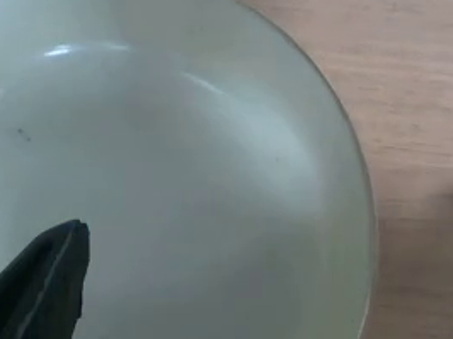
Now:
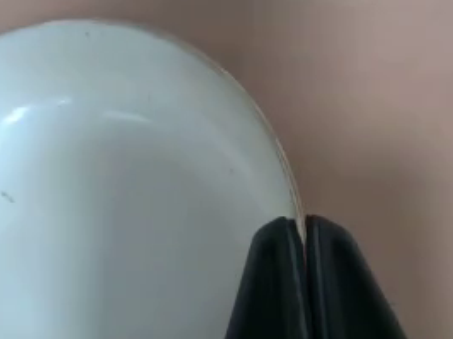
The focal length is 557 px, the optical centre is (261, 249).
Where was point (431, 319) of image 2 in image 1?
out of view
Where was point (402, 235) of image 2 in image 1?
out of view
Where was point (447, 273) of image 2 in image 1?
out of view
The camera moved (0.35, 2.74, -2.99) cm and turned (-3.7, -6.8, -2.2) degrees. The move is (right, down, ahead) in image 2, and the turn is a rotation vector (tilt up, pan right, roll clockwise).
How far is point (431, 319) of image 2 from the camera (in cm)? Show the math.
Match in image 1: out of view, so can't triangulate
Depth by eye: about 17.8 cm
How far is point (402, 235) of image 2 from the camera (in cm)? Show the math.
Match in image 1: out of view, so can't triangulate
Depth by eye: about 18.7 cm
